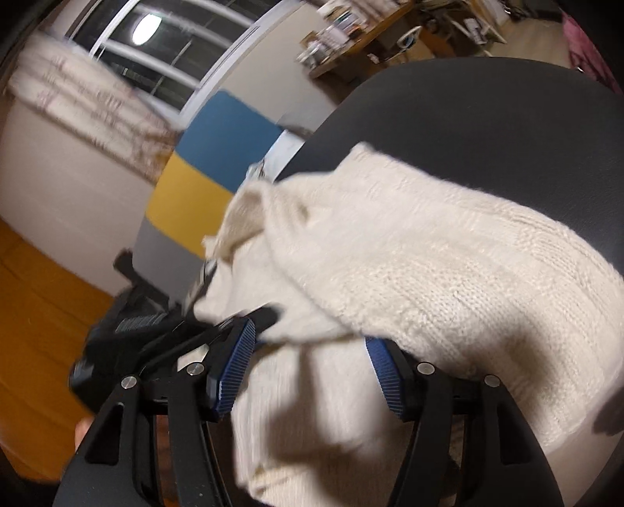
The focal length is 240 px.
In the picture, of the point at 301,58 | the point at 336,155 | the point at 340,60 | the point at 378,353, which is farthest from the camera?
the point at 301,58

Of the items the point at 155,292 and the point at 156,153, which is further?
the point at 155,292

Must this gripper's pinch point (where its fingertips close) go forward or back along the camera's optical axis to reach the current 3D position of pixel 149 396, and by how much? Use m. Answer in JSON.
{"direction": "back", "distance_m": 0.070}

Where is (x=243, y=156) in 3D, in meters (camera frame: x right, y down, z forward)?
(-0.309, -0.505, 1.070)

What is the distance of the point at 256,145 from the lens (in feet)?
3.47

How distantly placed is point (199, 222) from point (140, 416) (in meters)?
1.24

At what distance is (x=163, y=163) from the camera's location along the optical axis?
1129 mm

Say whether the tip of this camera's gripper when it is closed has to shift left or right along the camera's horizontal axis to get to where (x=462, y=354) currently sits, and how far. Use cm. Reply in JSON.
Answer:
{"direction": "right", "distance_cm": 6.3}

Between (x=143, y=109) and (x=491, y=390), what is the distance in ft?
4.92

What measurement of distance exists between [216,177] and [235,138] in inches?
8.60

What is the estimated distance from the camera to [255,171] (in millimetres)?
1003

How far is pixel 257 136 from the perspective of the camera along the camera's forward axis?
104.5 cm

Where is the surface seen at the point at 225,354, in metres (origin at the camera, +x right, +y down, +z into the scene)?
(-0.031, 0.036, 0.084)

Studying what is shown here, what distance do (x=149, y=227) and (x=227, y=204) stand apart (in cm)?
50.5

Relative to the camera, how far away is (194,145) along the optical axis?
3.360ft

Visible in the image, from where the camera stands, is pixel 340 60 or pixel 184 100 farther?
pixel 184 100

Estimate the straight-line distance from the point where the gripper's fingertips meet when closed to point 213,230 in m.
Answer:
1.17

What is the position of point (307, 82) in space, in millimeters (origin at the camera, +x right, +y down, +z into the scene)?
(0, -1096, 1181)

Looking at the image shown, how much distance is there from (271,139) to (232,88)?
0.53 metres

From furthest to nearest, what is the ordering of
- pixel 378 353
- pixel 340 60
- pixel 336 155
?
pixel 340 60, pixel 336 155, pixel 378 353

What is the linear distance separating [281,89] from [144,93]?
37.04 inches

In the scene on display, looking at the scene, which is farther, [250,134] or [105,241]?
[105,241]

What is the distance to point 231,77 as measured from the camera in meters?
1.09

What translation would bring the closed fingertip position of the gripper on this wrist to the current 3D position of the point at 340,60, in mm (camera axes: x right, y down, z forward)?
(153, -959, 684)

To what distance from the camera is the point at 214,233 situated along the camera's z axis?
3.876ft

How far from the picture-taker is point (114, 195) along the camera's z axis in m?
1.20

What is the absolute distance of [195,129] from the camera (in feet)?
3.29
